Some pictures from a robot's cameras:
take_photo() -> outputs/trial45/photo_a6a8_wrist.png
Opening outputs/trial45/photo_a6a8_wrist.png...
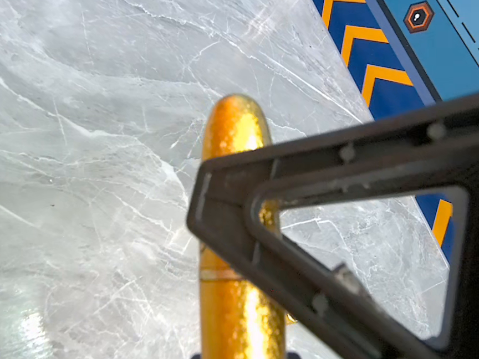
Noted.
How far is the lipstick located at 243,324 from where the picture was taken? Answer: ~79 mm
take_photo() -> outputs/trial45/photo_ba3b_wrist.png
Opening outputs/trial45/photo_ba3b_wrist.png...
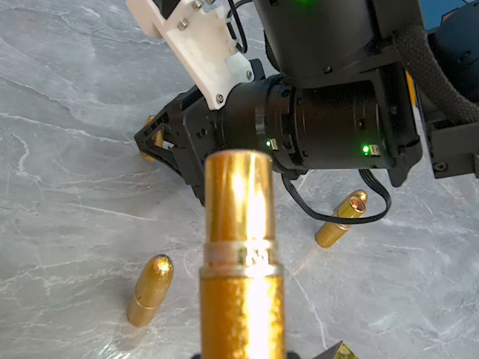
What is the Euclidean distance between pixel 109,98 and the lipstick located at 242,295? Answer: ~335 mm
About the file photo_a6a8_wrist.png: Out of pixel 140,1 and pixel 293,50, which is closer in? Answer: Pixel 140,1
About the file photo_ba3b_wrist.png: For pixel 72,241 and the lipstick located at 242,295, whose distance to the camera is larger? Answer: Pixel 72,241
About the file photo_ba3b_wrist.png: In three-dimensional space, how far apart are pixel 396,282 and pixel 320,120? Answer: ~228 mm
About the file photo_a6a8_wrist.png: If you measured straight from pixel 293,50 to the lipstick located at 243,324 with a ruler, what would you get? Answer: ~481 mm
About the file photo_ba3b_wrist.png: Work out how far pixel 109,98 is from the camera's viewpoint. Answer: ~368 mm
